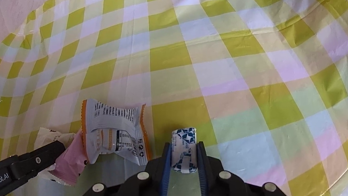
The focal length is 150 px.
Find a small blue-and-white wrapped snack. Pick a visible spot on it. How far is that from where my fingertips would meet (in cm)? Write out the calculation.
Where the fingertips would meet: at (186, 152), depth ≈ 12.9 cm
Small blue-and-white wrapped snack: at (184, 148), depth ≈ 11.5 cm
Ahead = object depth - fingertip depth = 11.5 - 12.9 = -1.4 cm
Right of the fingertips ≈ -0.2 cm
Down from the fingertips ≈ -0.7 cm
Straight-line distance = √(ahead² + right² + down²) = √((-1.4)² + (-0.2)² + (-0.7)²) = 1.6 cm
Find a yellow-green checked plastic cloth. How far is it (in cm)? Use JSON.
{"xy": [209, 60], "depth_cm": 19.3}
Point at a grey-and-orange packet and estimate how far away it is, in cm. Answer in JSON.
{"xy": [115, 130], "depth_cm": 11.2}
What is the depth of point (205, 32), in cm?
22.2
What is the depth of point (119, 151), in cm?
11.3
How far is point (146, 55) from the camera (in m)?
0.211
